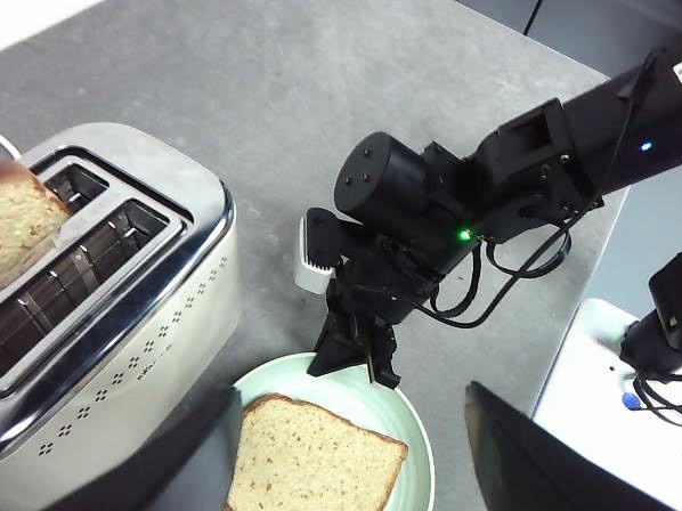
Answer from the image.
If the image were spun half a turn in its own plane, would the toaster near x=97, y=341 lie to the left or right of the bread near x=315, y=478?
Right
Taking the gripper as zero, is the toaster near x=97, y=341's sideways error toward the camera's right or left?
Left
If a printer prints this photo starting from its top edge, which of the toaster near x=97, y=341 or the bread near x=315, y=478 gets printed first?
The toaster
